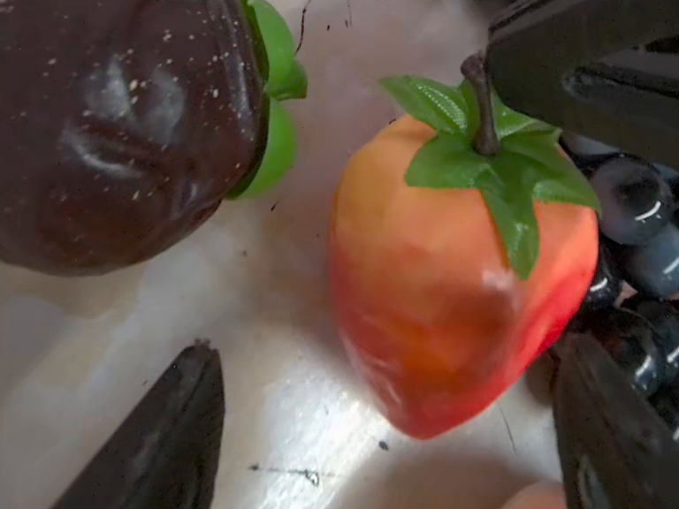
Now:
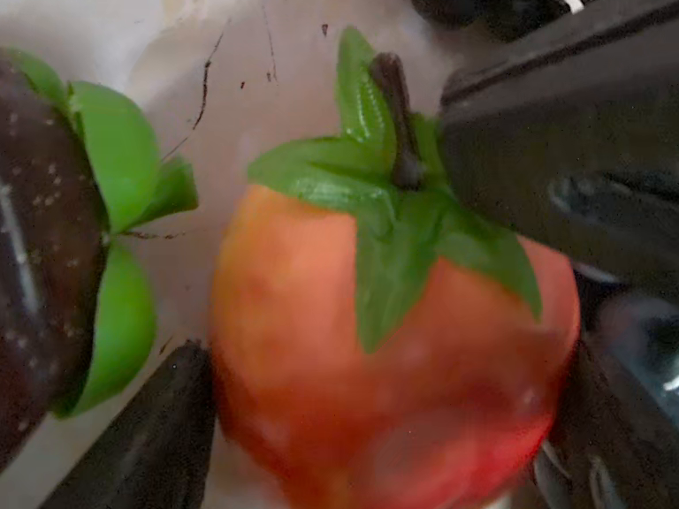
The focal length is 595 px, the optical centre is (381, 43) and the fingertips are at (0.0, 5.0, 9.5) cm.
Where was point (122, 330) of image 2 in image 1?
[277, 141]
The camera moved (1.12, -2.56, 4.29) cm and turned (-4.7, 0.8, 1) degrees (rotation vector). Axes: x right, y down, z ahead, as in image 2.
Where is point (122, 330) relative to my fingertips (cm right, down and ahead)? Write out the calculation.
Match in image 1: (277, 141)
Lens distortion: small
With the camera's turn undone = (277, 141) rotated by (4.7, -0.8, -1) degrees = (271, 93)
Parallax in y = 93 - 330 = -237 px
Pixels from centre = 93 - 43 = 50 px
Depth = (focal length * move down - pixels from centre * move ahead) / parallax = (595 * (-2.56) - 50 * 4.29) / (-237) = (-1523.2 - 214.5) / (-237) = -1737.7 / (-237) = 7.3 cm
Right of the camera ≈ -3.2 cm
Down from the camera ≈ 3.3 cm
Offset = (right, down, depth) - fingertips = (-3.2, 3.3, 7.3) - (0.0, 5.0, 9.5) = (-3.2, -1.7, -2.2) cm
Between the fingers? no
